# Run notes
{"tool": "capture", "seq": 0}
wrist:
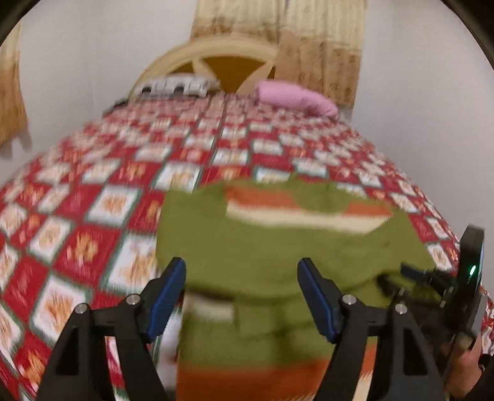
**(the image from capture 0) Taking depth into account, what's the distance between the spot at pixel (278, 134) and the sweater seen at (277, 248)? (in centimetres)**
50.3 cm

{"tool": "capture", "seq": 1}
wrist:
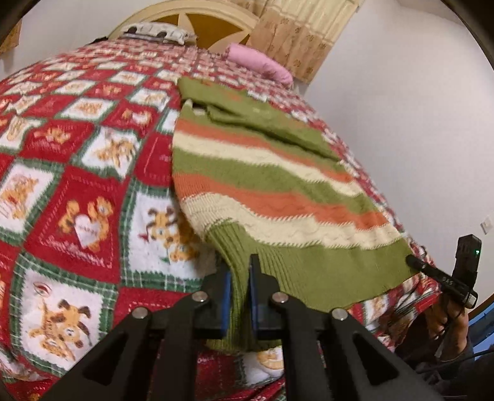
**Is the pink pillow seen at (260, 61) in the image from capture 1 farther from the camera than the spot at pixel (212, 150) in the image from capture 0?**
yes

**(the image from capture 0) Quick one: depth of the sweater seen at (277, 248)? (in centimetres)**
22.6 cm

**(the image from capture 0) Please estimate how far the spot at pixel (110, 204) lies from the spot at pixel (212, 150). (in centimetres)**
27.1 cm

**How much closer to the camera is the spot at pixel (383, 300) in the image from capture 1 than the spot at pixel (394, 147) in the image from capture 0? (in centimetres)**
131.3 cm

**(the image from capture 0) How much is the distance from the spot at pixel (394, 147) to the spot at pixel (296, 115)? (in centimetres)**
132.5 cm

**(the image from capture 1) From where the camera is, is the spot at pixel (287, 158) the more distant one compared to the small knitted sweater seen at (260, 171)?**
yes

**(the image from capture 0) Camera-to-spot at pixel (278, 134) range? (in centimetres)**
63.5 cm

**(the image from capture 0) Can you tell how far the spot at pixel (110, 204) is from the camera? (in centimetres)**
26.7 cm

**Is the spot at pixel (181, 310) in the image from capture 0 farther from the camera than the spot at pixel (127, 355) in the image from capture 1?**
yes

